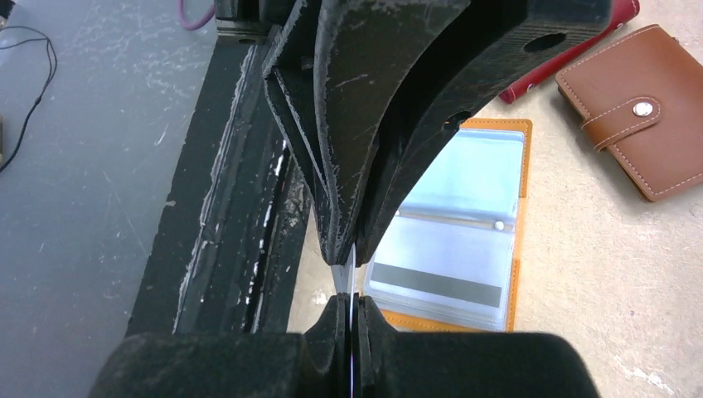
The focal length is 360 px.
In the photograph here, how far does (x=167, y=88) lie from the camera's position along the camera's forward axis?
37.3cm

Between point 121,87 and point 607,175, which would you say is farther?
point 121,87

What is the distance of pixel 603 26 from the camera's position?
0.199ft

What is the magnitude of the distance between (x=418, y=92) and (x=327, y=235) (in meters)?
0.07

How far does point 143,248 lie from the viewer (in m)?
0.33

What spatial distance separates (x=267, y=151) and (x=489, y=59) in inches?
10.93

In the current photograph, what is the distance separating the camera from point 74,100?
41.5 cm

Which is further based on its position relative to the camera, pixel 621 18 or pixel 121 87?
pixel 121 87

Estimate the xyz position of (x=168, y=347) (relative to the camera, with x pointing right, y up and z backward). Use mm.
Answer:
(-17, -13, -32)

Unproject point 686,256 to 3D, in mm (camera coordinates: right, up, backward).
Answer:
(197, -32, -214)

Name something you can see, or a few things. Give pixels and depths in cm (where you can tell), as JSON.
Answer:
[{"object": "dark red wallet", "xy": [569, 55]}, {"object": "brown wallet", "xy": [634, 108], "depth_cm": 21.8}, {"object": "striped card", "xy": [434, 287], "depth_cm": 24.0}]

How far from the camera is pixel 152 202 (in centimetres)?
34.1

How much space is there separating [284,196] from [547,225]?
0.21 meters

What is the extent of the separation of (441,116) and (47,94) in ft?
1.78

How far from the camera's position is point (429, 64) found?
72 mm

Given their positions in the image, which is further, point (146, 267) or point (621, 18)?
point (146, 267)

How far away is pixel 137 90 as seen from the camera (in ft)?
1.27

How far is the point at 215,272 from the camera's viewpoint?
30.7cm
